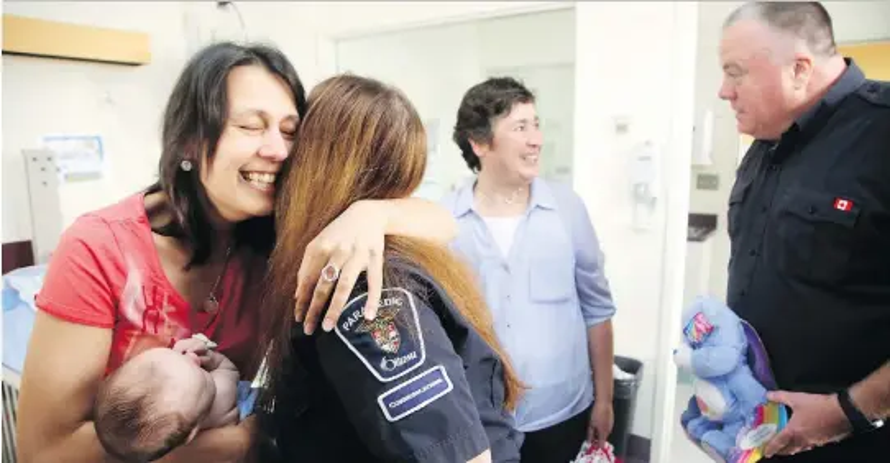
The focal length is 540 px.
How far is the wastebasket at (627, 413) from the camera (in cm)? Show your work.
Edges: (629, 357), (623, 460)
Real span ≈ 37.7 cm
Apparent span = √((629 - 623)² + (460 - 357)²) = 103 px
Depth = focal length · real span / apparent span = 540 · 37.7 / 103 = 197.7 cm
